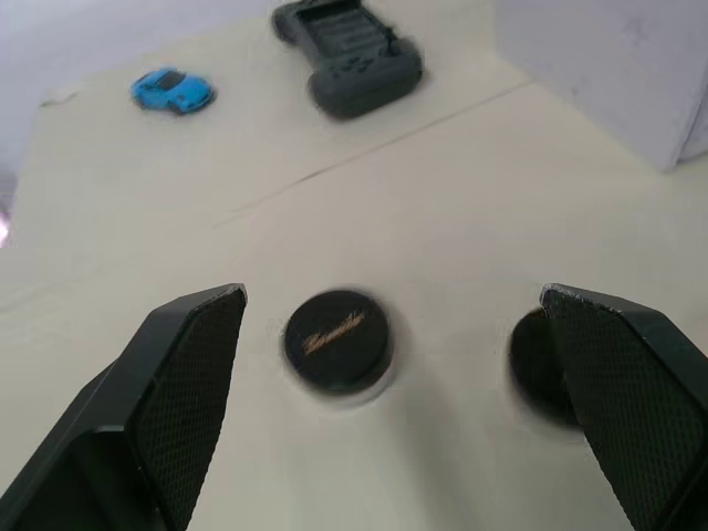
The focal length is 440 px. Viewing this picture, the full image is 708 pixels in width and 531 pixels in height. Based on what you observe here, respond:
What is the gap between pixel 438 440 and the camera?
185 millimetres

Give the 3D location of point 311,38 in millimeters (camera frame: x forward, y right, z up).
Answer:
(405, -38, 210)

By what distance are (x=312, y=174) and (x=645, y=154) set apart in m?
0.219

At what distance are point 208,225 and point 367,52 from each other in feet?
0.630

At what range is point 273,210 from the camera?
31.8cm

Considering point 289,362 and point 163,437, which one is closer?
point 163,437

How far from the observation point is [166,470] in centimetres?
6.2

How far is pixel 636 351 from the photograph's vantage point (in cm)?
6.8

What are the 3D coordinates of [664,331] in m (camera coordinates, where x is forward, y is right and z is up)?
(0.069, 0.050, -0.011)

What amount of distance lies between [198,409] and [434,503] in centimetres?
13.2

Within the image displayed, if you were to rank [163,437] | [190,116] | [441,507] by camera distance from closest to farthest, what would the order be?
[163,437]
[441,507]
[190,116]

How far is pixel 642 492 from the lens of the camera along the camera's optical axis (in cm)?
6.6

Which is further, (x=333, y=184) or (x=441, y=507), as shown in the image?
(x=333, y=184)

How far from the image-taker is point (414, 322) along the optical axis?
22.9 centimetres

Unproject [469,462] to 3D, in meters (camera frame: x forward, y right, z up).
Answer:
(0.174, 0.047, -0.080)

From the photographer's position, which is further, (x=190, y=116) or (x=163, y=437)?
(x=190, y=116)

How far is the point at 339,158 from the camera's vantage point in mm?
337

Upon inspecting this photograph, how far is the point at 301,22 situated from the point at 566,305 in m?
0.425

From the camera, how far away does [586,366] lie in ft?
0.270

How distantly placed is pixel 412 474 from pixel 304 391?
0.216 feet

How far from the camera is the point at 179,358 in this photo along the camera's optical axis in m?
0.066

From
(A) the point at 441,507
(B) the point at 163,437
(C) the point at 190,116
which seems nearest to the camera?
(B) the point at 163,437

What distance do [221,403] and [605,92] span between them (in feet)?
0.955
